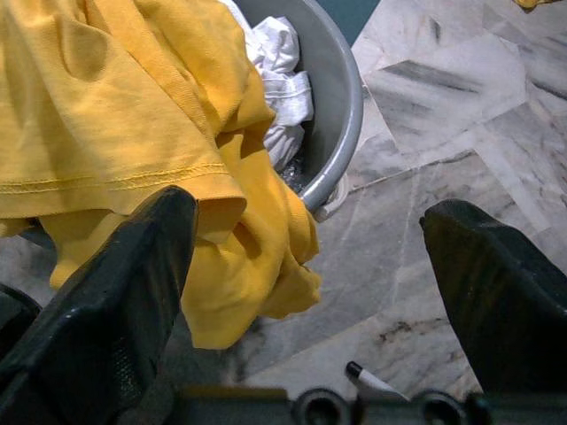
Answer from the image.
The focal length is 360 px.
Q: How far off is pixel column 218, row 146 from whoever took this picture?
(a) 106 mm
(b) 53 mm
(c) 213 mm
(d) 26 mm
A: c
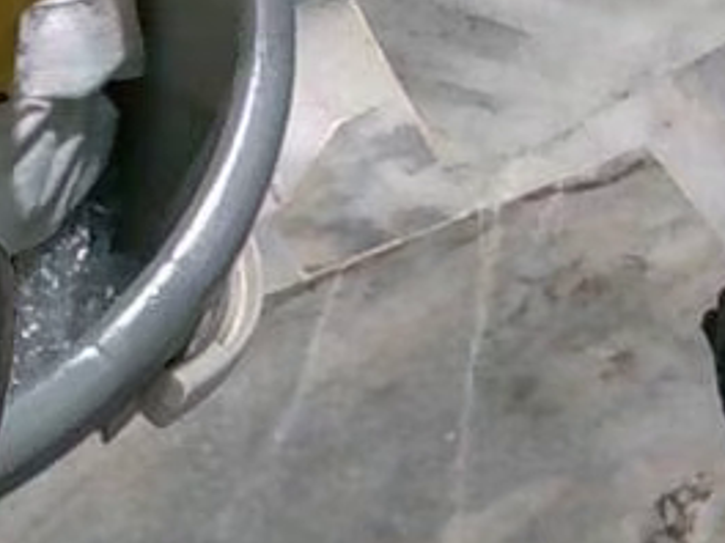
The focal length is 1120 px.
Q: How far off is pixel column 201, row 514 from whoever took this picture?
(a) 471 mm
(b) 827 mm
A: b
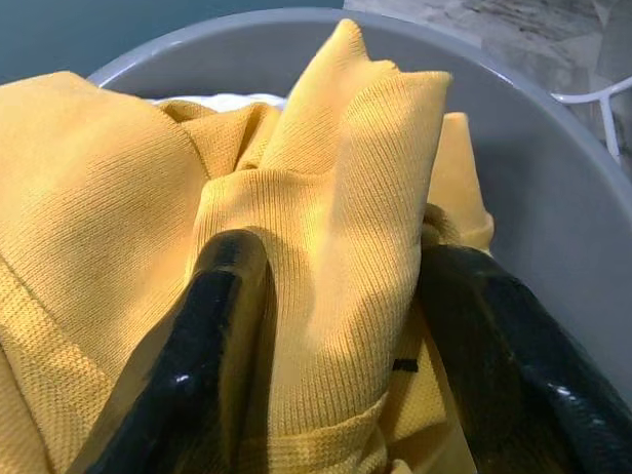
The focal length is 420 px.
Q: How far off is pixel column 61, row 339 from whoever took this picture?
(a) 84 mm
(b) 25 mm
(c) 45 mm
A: a
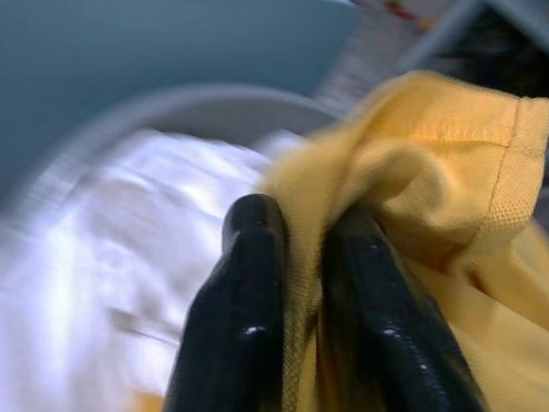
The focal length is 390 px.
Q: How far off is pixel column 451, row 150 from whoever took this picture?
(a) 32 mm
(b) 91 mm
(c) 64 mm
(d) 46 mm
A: b
